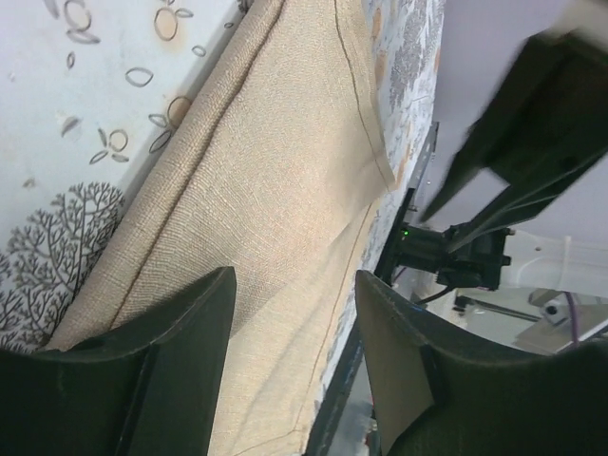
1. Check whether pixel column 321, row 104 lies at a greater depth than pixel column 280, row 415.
nope
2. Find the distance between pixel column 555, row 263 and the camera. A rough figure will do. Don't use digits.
forty-four centimetres
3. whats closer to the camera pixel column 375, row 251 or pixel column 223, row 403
pixel column 223, row 403
